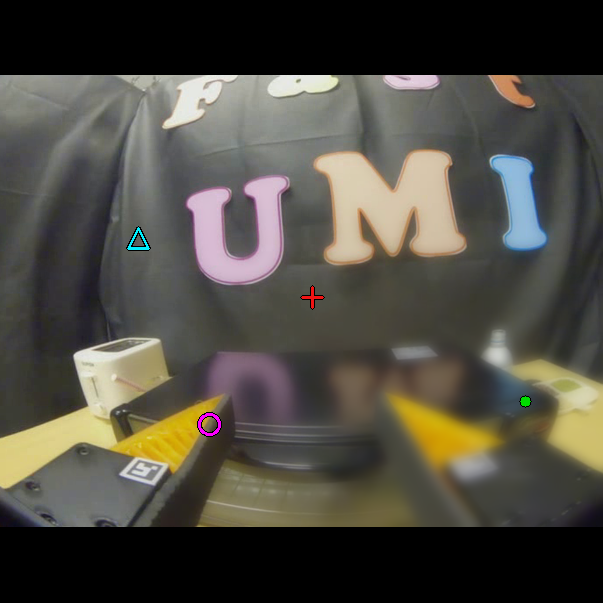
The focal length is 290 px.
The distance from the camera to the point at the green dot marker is 146mm.
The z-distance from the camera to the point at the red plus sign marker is 672mm.
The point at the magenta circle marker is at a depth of 112mm.
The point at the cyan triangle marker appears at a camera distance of 759mm.
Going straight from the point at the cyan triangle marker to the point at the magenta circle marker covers 840mm.
